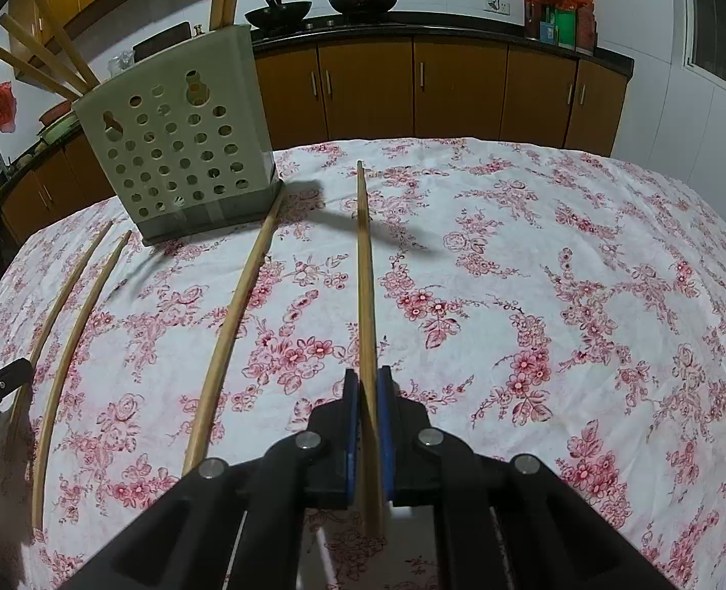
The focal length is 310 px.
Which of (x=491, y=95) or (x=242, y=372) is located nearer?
(x=242, y=372)

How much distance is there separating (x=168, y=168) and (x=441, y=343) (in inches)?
8.47

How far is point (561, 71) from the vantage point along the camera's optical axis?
95.4 centimetres

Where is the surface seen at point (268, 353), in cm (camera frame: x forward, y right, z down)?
(14.8, -4.6, 2.9)

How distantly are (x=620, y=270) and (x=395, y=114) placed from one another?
1292mm

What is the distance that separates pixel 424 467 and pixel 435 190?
8.53 inches

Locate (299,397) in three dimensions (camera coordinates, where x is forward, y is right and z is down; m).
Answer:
(0.131, -0.028, 0.045)

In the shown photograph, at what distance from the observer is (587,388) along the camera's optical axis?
0.118m

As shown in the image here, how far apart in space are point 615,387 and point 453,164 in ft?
0.771

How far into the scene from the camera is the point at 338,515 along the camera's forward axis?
0.097 m

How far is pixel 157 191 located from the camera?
0.193 meters

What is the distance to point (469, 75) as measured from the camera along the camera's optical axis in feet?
3.429

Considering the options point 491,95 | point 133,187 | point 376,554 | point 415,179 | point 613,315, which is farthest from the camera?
point 491,95

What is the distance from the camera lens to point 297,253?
197 mm

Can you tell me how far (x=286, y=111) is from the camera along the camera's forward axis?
116.1 centimetres

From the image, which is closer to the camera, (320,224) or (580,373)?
(580,373)

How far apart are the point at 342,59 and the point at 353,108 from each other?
23.3cm

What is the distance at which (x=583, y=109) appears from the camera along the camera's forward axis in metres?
1.075

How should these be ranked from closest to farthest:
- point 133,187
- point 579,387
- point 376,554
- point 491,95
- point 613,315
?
point 376,554, point 579,387, point 613,315, point 133,187, point 491,95

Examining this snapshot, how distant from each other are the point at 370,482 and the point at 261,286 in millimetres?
125

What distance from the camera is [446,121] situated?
1.221m

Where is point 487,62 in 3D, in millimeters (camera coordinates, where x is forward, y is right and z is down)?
(987, 526, -1004)

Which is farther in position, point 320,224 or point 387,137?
point 387,137
